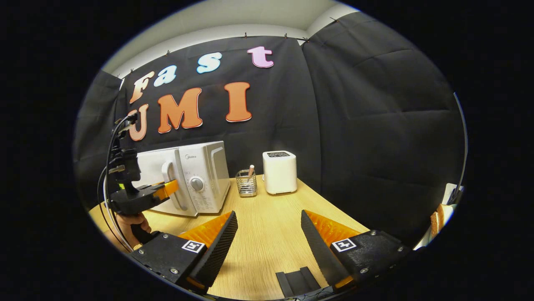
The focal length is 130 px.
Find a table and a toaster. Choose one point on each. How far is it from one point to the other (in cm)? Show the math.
Table: pixel (267, 243), depth ~ 23.1 cm
Toaster: pixel (279, 172), depth ~ 45.7 cm
Gap across the image ~ 15.5 cm
Depth gap = 45.7 - 23.1 = 22.6 cm
Total distance = sqrt(gap across the image**2 + depth gap**2) = sqrt(15.5**2 + 22.6**2) = 27.4 cm
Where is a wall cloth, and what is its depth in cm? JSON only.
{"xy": [375, 125], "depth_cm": 47.5}
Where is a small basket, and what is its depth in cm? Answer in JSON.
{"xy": [246, 189], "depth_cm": 49.0}
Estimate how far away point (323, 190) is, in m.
0.805
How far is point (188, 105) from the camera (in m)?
0.683
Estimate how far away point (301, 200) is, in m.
0.417
